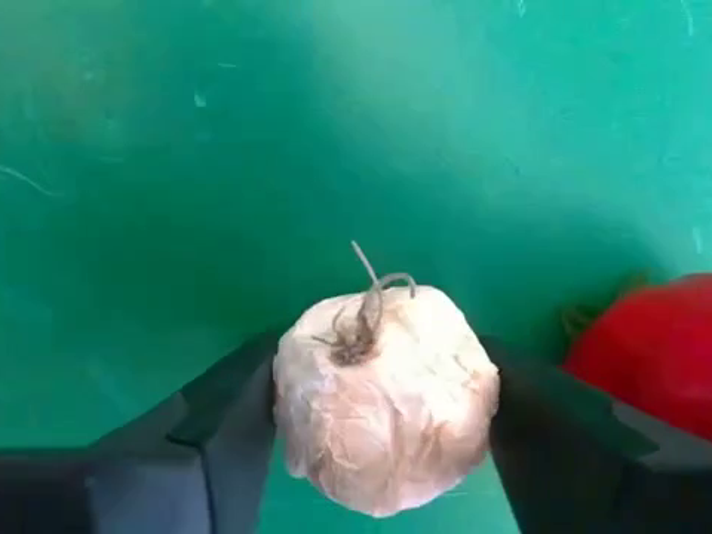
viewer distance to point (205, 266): 10.2 centimetres
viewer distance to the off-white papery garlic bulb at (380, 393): 8.3 centimetres
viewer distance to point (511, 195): 11.4 centimetres
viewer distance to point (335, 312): 9.2 centimetres
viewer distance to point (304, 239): 10.5 centimetres
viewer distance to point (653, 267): 13.3 centimetres
